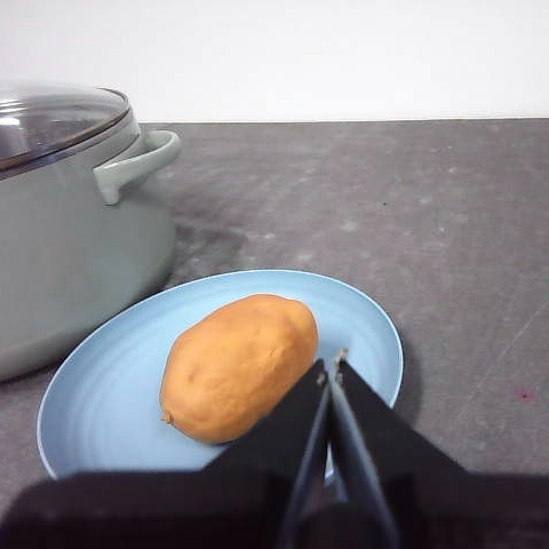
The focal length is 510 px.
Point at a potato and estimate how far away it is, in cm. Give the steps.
Pixel: (233, 365)
Edges: (177, 426), (290, 299)
Span in the image = √((290 − 177)² + (426 − 299)²) = 170 px
Actual span ≈ 8.8 cm
Distance = focal length × actual span / span in the image = 510 × 8.8 / 170 = 26.4 cm
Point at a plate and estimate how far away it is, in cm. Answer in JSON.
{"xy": [98, 423], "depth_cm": 28.8}
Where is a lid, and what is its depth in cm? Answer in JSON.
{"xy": [9, 122], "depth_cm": 42.6}
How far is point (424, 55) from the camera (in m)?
0.70
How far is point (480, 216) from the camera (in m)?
0.47
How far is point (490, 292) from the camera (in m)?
0.37
